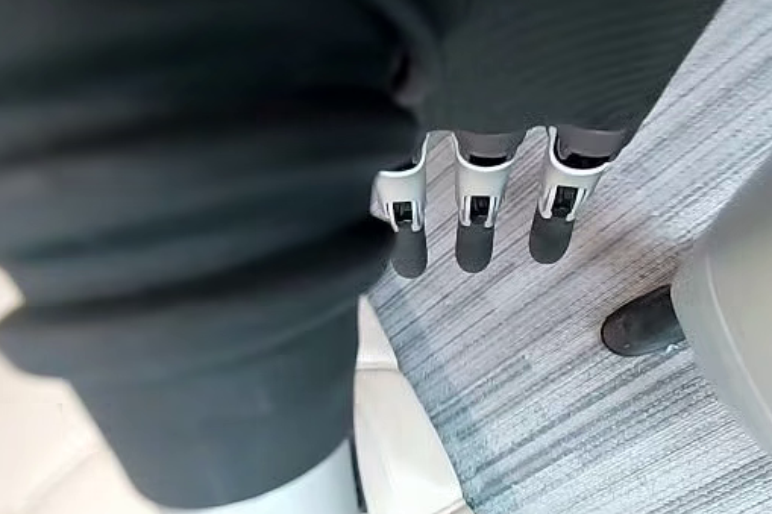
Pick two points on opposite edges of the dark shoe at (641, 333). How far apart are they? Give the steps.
Physical size ≈ 6.5 cm
Edge pixels: (632, 300), (647, 354)
Size in pixels = √((647 - 632)² + (354 - 300)²) = 56 px
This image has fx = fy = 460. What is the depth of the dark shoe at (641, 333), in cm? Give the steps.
Distance = focal length · physical size / size in pixels = 460 · 6.5 / 56 = 53.4 cm
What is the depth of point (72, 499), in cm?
34.5
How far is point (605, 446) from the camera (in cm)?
57.0
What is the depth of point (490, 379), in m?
0.634
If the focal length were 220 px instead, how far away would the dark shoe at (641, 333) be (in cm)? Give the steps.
Distance = focal length · physical size / size in pixels = 220 · 6.5 / 56 = 25.5 cm
